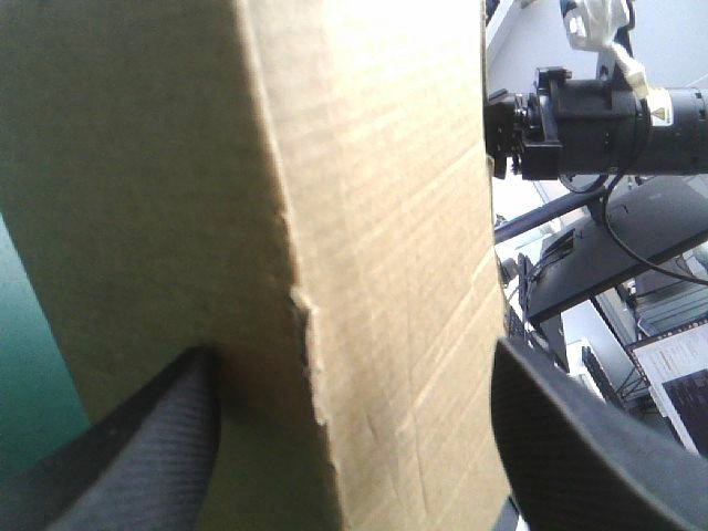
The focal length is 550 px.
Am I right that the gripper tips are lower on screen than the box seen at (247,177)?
Yes
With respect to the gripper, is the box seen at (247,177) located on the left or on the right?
Left
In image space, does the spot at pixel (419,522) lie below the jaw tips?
Yes
